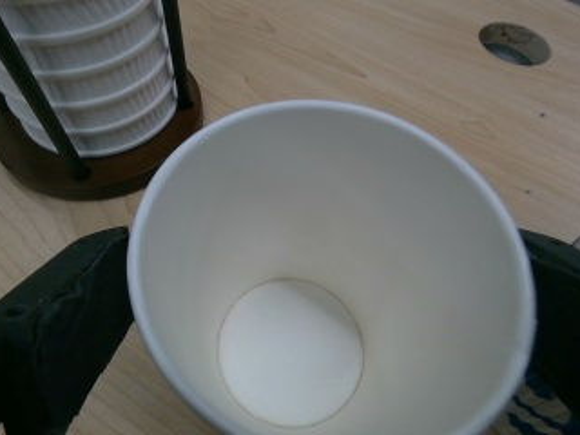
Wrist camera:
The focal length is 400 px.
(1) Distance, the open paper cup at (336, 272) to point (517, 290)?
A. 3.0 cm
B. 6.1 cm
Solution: B
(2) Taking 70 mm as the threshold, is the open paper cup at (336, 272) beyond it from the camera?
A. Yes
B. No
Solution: A
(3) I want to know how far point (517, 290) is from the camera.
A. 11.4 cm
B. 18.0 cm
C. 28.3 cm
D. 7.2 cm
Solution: D
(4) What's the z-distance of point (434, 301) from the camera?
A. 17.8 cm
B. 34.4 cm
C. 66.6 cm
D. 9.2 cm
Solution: D
